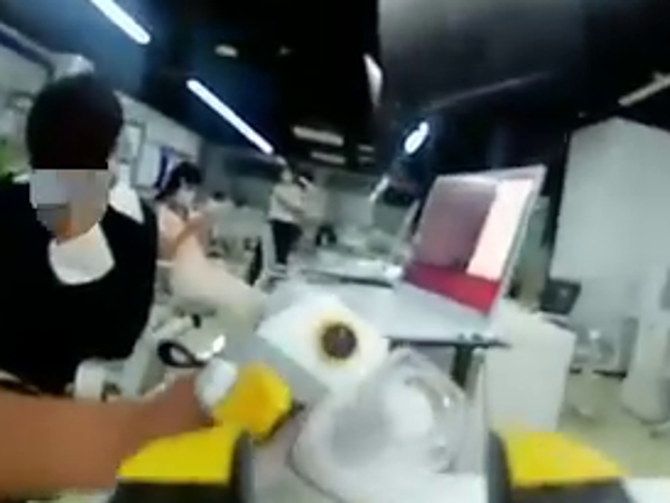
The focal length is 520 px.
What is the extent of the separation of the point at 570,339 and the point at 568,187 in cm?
336.1

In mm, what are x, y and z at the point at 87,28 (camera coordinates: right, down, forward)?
(-2700, -2323, 4681)

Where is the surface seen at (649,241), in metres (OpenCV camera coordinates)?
(3.028, -0.048, 4.323)

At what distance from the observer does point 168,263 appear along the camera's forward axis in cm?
254.3

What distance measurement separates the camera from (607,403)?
3.54 m

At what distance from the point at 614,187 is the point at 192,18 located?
4.32m

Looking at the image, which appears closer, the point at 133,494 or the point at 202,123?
the point at 133,494

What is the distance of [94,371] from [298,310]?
0.82 meters

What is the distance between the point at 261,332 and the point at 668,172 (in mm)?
5344

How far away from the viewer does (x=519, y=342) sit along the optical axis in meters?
2.01

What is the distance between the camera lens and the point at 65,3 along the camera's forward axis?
4128 millimetres

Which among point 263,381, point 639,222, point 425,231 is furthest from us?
point 639,222

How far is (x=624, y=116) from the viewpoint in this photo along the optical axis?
4549 mm

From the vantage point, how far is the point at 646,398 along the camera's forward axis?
318.4 centimetres

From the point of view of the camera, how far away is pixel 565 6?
552mm

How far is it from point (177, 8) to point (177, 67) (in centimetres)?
154.5

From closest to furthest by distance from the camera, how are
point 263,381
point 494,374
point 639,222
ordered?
1. point 263,381
2. point 494,374
3. point 639,222

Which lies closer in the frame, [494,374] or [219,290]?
[494,374]

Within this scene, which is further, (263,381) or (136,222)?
(136,222)

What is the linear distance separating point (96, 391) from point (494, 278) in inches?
30.62

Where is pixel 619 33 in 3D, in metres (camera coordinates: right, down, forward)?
(2.059, -1.566, 3.078)

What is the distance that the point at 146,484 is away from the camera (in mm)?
88

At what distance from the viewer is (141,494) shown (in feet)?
0.28
